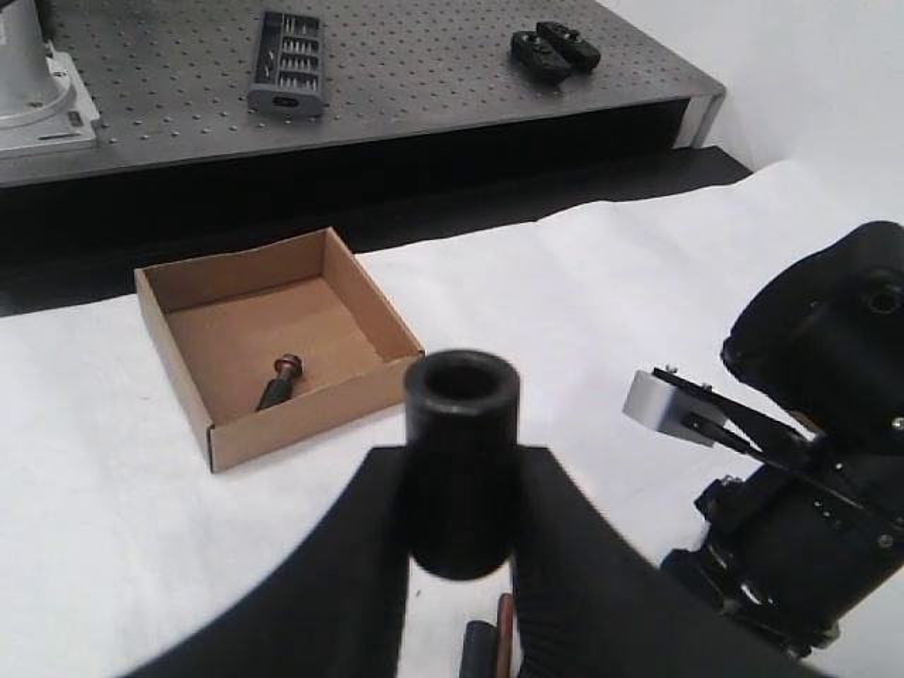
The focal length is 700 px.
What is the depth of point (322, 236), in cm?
55.4
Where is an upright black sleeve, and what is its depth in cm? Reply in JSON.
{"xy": [462, 473], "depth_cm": 10.4}
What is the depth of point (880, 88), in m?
0.74
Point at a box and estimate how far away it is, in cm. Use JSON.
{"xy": [304, 418], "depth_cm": 44.8}
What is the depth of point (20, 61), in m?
0.54
